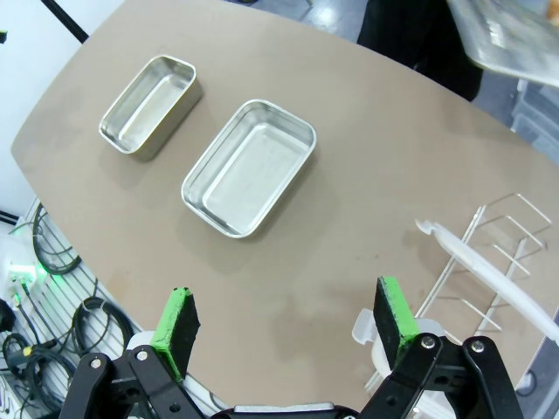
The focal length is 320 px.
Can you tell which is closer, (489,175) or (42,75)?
(489,175)

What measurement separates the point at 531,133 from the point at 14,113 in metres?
2.321

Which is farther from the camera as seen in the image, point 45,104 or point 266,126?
point 45,104

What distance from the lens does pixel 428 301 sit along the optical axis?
38.2 centimetres

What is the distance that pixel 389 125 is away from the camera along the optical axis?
0.451 meters

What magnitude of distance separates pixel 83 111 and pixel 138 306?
17.85 inches

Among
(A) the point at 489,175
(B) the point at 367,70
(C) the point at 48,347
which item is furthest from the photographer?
(C) the point at 48,347

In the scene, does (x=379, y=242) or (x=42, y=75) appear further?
(x=42, y=75)

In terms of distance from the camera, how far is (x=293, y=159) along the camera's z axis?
46.5cm

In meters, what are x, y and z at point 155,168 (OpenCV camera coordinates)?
(-0.209, -0.081, 0.507)

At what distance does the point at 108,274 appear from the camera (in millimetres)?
476

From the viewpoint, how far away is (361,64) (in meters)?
0.486

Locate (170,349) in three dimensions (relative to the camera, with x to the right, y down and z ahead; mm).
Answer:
(-37, 46, 98)

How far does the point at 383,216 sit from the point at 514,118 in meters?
1.364

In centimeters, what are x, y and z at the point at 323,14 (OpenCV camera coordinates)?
(25.8, -118.6, 160.1)

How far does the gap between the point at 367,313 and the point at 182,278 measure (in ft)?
0.895

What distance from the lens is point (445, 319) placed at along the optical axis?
37.2 centimetres

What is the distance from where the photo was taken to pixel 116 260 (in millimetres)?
480

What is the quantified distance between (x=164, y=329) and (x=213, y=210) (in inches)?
14.57

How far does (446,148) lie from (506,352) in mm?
315

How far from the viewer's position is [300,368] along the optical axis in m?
0.392

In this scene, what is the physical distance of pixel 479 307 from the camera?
0.366 m

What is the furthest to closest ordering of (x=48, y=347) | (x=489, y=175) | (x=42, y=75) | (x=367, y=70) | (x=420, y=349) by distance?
(x=42, y=75)
(x=48, y=347)
(x=367, y=70)
(x=489, y=175)
(x=420, y=349)
